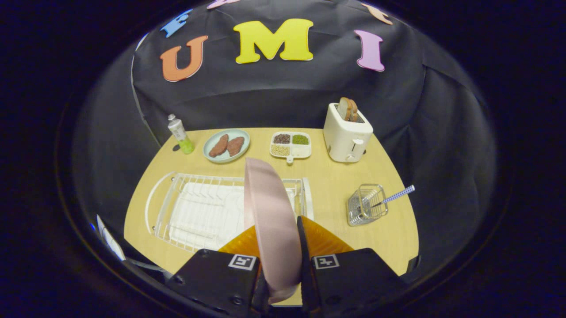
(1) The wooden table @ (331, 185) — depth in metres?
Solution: About 0.449 meters.
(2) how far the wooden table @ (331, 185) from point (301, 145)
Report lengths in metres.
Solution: About 0.240 meters.
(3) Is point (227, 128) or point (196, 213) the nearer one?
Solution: Point (196, 213).
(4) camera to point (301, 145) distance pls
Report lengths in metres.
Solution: About 0.591 meters.
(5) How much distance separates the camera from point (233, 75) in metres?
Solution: About 0.506 meters.
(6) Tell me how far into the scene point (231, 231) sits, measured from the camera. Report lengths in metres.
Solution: About 0.316 meters.
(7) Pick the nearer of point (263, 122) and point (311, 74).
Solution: Point (311, 74).
